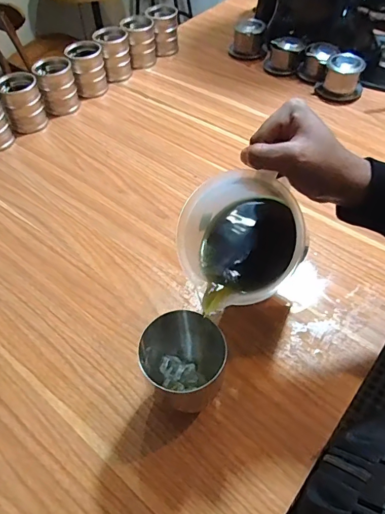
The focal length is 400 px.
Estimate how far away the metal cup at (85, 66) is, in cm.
85.3
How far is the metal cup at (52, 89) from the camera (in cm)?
81.4
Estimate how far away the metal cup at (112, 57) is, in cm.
89.1
